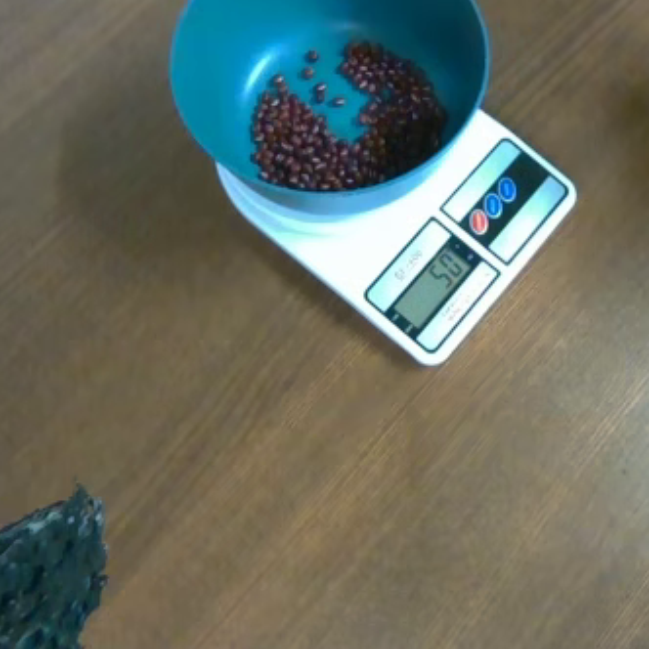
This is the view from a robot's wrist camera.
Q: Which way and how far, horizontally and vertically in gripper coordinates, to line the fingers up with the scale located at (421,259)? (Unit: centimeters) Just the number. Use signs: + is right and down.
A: [0.8, 6.7]
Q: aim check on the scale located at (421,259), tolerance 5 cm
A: no
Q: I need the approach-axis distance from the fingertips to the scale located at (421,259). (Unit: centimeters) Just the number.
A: 29.7
